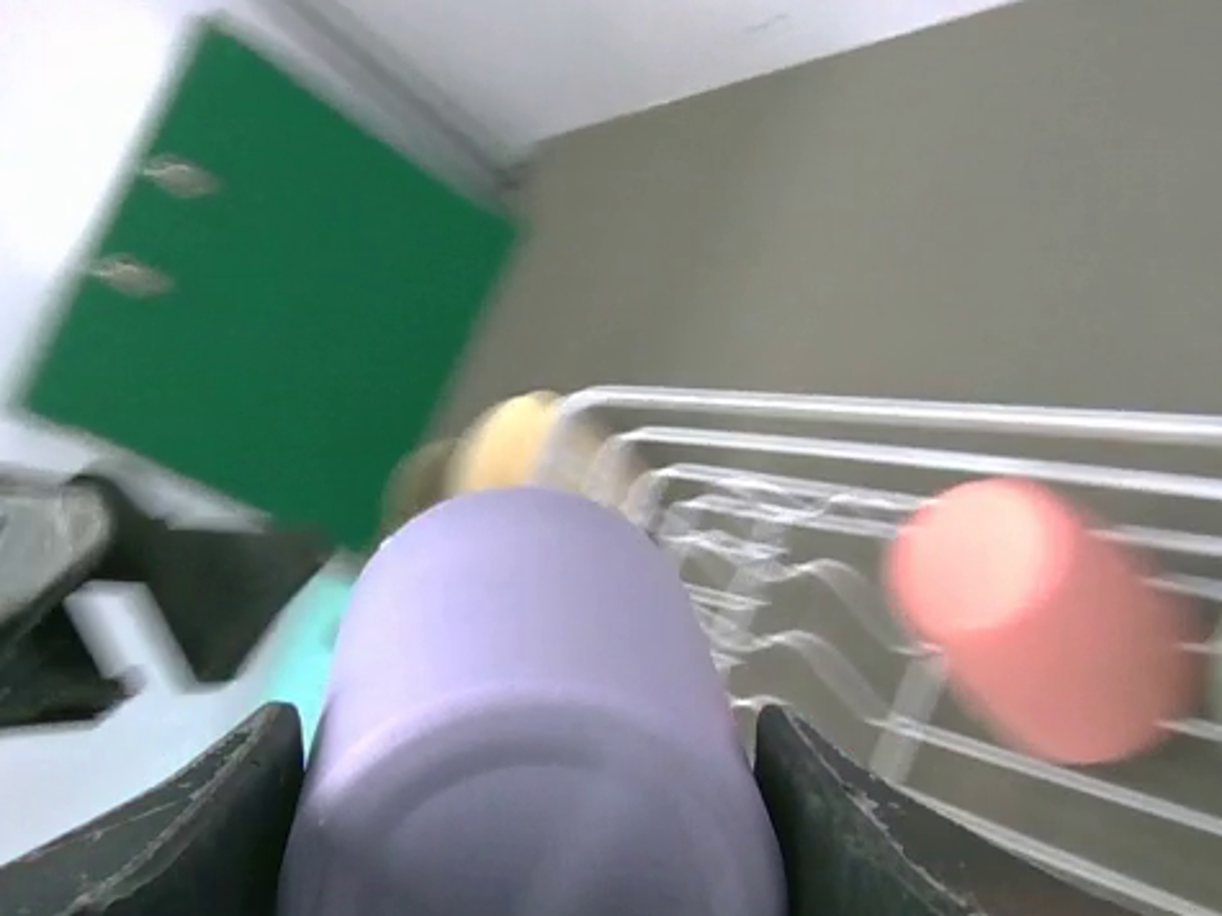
Question: When rendering a z-buffer whose values increase with distance from the camera, which has the smaller value, the lavender tumbler or the pink cup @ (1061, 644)?
Answer: The lavender tumbler.

Question: If a horizontal line swept up the image from its bottom edge, which would it touch first, the lavender tumbler or the pink cup?
Answer: The lavender tumbler.

Question: If a horizontal line swept up the image from its bottom edge, which would it touch first, the pink cup or the lavender tumbler?
Answer: The lavender tumbler.

Question: Suppose someone mistakenly exchanged the positions of the lavender tumbler and the pink cup. Would the pink cup end up on the left or right of the lavender tumbler from this camera's view?
Answer: Left.

Question: Would it be incorrect to say the lavender tumbler sits farther from the lens than the pink cup?
Answer: Yes.

Question: In a per-half count of items, which half's total, left or right, does the pink cup not add to?
Answer: Left.

